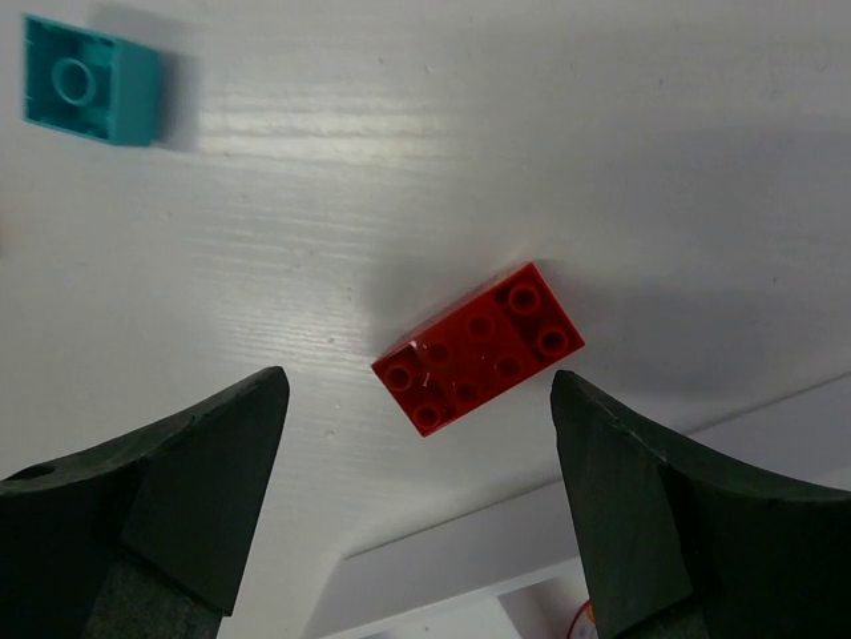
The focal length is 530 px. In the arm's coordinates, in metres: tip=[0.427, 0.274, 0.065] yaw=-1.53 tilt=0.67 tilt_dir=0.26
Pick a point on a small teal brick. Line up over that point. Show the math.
Small teal brick: at (93, 83)
Where the gripper would land: (430, 361)
Gap right in the image ≈ -0.098 m
Gap up in the image ≈ 0.085 m
Image right, in the arm's axes = (cos(yaw), sin(yaw)) = (cos(-1.53), sin(-1.53)) = (0.041, -0.999)
Image up, in the arm's axes = (-sin(yaw), cos(yaw)) = (0.999, 0.041)
Move = gap right × image right + gap up × image up = -0.098 × (0.041, -0.999) + 0.085 × (0.999, 0.041) = (0.081, 0.101) m
Goal = tip + move = (0.427, 0.274) + (0.081, 0.101) = (0.508, 0.375) m
Distance to move = √(0.081² + 0.101²) = 0.129 m
Lined up before moving (within 0.02 m)? 0.129 ≥ 0.02, so no
